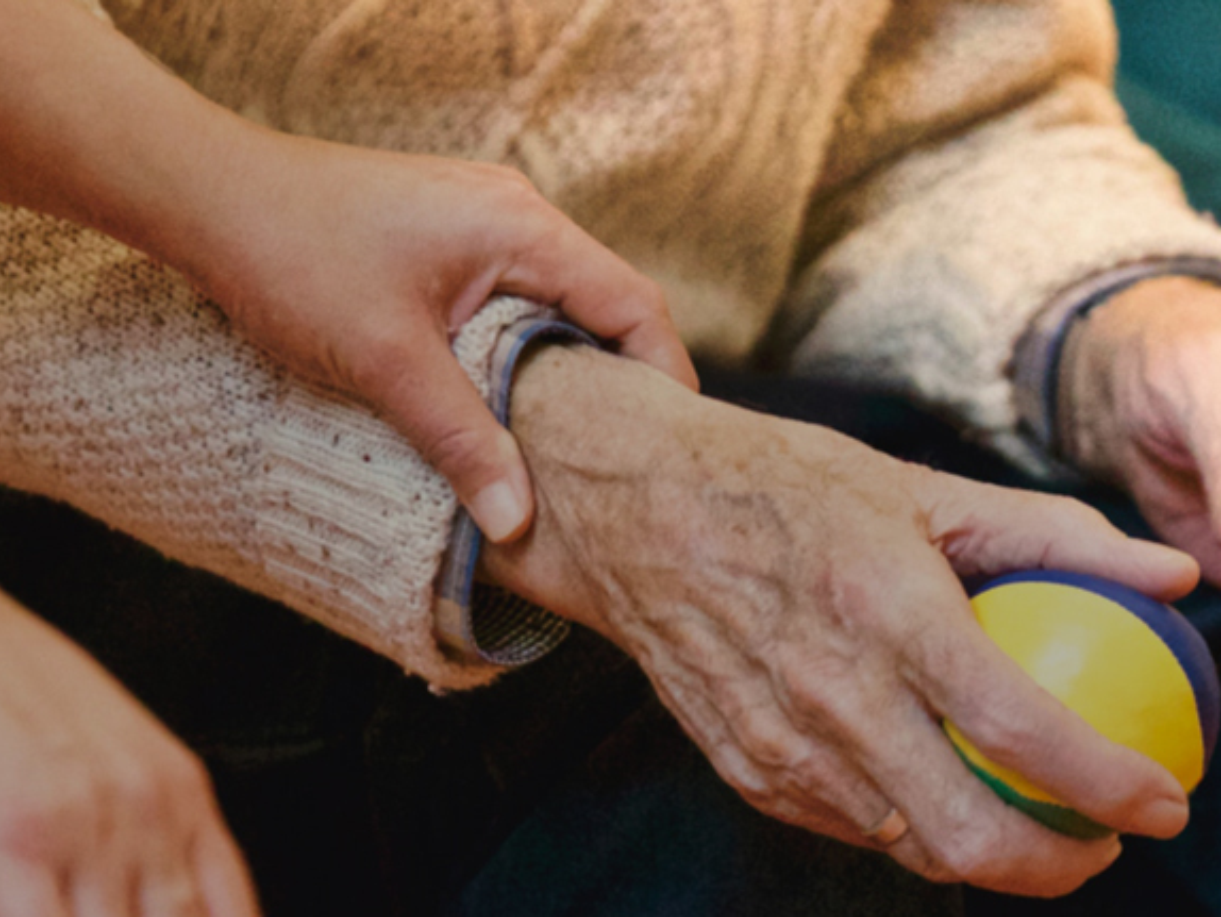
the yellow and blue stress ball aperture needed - 63 mm
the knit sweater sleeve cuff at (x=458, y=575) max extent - 90 mm
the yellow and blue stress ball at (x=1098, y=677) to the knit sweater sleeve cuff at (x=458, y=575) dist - 157 mm
